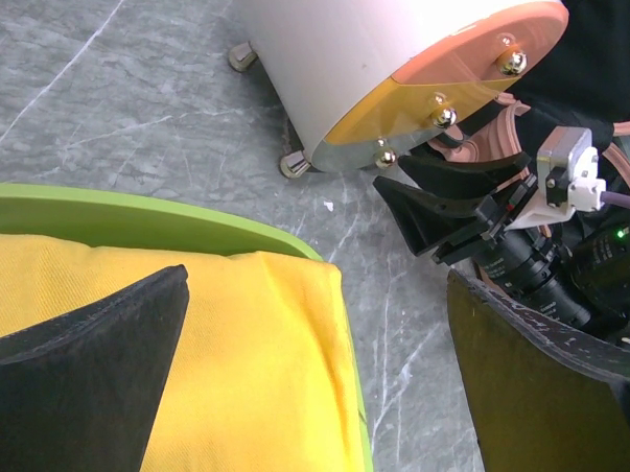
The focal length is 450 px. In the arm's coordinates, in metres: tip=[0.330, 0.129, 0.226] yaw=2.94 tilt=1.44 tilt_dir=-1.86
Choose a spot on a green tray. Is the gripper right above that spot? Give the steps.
Green tray: at (89, 216)
Going straight down, the gripper lands at: (146, 380)
Gap right in the image: about -0.066 m
Gap up in the image: about 0.067 m
Image right, in the arm's axes = (cos(yaw), sin(yaw)) = (cos(2.94), sin(2.94)) = (-0.980, 0.200)
Image up, in the arm's axes = (-sin(yaw), cos(yaw)) = (-0.200, -0.980)
Move = gap right * image right + gap up * image up = -0.066 * (-0.980, 0.200) + 0.067 * (-0.200, -0.980) = (0.051, -0.079) m
Goal = tip + move = (0.330, 0.129) + (0.051, -0.079) = (0.381, 0.050) m
Length of the move = sqrt(0.051^2 + (-0.079)^2) = 0.094 m
Lined up (within 0.02 m)? 0.094 >= 0.02, so no
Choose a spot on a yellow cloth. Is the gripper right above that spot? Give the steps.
Yellow cloth: at (258, 408)
Going straight down, the gripper lands at: (146, 380)
Gap right in the image: about 0.047 m
Gap up in the image: about -0.022 m
Image right, in the arm's axes = (cos(yaw), sin(yaw)) = (cos(2.94), sin(2.94)) = (-0.980, 0.200)
Image up, in the arm's axes = (-sin(yaw), cos(yaw)) = (-0.200, -0.980)
Move = gap right * image right + gap up * image up = 0.047 * (-0.980, 0.200) + (-0.022) * (-0.200, -0.980) = (-0.042, 0.031) m
Goal = tip + move = (0.330, 0.129) + (-0.042, 0.031) = (0.288, 0.160) m
Length of the move = sqrt((-0.042)^2 + 0.031^2) = 0.052 m
Lined up (within 0.02 m)? 0.052 >= 0.02, so no
